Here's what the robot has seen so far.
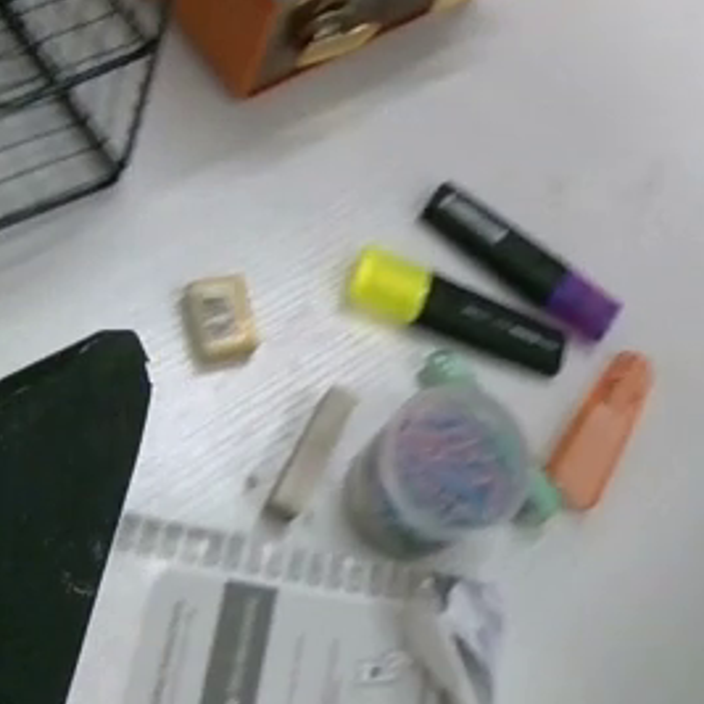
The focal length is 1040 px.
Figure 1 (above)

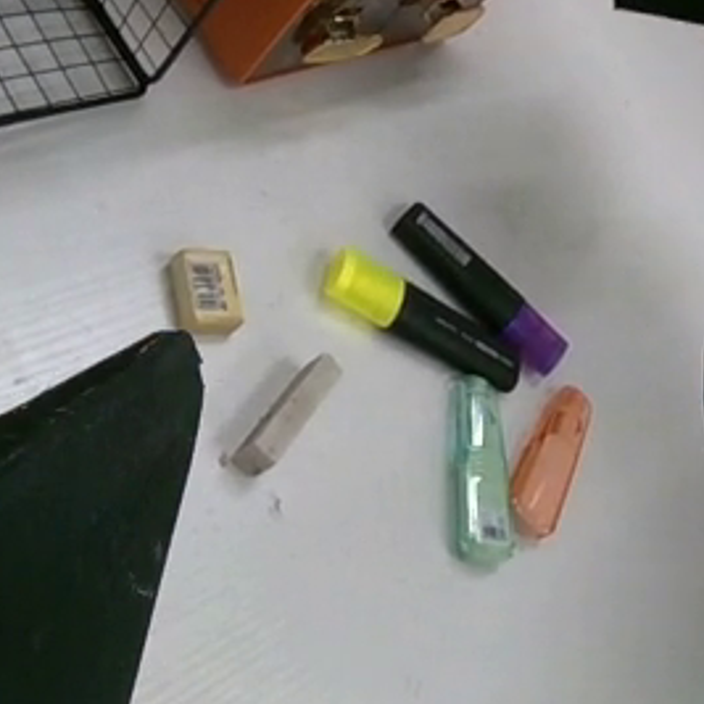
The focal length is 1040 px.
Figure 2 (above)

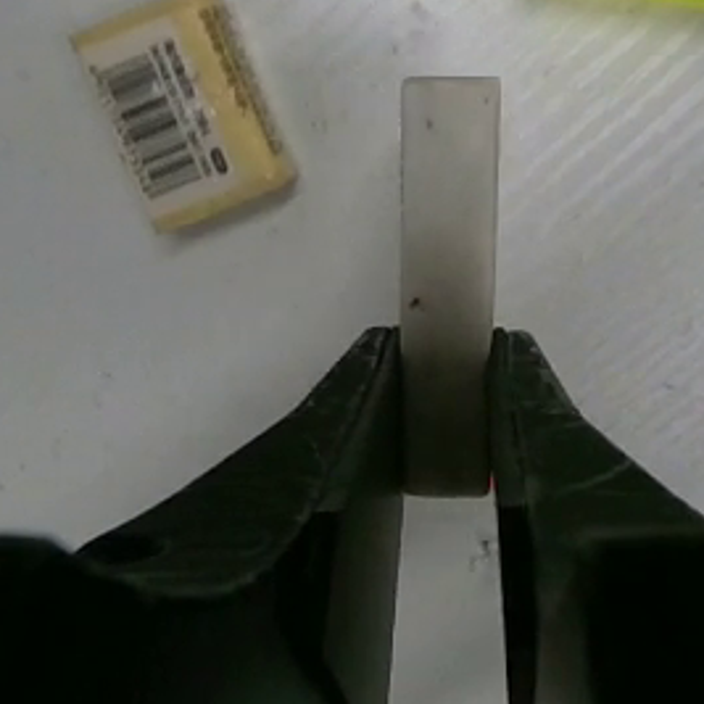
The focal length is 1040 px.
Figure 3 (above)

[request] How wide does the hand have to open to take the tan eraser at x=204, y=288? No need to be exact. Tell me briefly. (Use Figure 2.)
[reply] Somewhere near 3 cm.
